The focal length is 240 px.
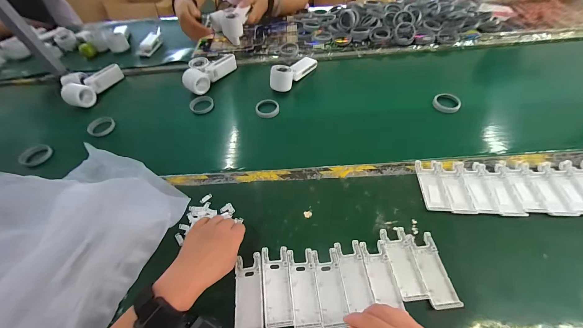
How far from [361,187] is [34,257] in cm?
52.7

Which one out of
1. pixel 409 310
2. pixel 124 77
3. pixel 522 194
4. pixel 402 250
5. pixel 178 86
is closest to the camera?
pixel 409 310

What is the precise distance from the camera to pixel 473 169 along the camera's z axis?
0.474 metres

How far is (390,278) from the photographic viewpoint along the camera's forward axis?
368mm

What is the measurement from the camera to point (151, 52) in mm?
808

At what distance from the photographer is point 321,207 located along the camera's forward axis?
0.445 m

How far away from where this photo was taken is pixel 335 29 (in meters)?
0.804

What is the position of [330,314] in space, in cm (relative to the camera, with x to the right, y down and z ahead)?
(5.5, 21.1, 34.3)

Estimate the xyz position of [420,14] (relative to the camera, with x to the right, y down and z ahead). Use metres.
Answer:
(0.406, -0.473, 0.774)

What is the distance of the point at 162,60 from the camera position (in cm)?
81.9

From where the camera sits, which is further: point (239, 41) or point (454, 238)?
point (239, 41)

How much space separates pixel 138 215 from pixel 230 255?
19.3 centimetres

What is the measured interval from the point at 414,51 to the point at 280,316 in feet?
2.593

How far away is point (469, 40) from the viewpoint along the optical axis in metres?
0.753

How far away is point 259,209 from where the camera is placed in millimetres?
447

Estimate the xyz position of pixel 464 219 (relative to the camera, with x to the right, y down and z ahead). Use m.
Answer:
(0.289, 0.093, 0.410)

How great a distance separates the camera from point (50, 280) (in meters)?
0.365

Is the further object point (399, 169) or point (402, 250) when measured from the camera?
point (399, 169)

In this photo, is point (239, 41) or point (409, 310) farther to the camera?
point (239, 41)

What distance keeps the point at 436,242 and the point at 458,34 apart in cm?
72.7

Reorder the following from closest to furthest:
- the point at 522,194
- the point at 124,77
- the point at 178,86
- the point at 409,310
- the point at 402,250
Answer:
the point at 409,310 < the point at 402,250 < the point at 522,194 < the point at 124,77 < the point at 178,86

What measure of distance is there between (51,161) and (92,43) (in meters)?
0.428

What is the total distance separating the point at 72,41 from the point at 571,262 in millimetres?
1405
